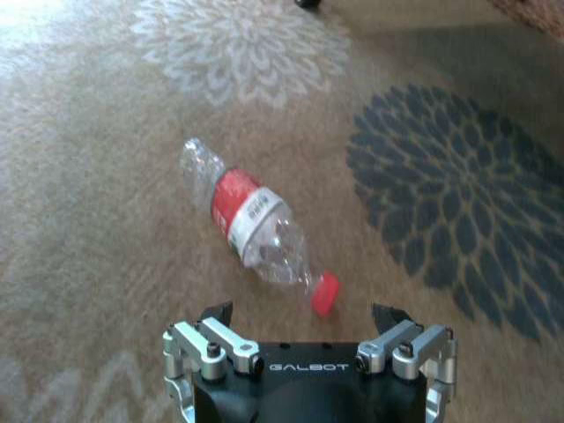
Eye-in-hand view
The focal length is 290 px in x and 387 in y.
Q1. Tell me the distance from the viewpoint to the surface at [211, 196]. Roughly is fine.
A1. Estimated at 29 centimetres.

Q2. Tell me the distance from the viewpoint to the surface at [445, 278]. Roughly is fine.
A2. Estimated at 35 centimetres.

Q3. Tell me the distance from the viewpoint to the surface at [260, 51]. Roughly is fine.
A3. Estimated at 56 centimetres.

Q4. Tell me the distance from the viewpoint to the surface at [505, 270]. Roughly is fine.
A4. Estimated at 36 centimetres.

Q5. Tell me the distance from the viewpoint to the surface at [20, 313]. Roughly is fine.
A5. Estimated at 27 centimetres.

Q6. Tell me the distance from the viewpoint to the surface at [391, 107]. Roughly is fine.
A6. Estimated at 51 centimetres.

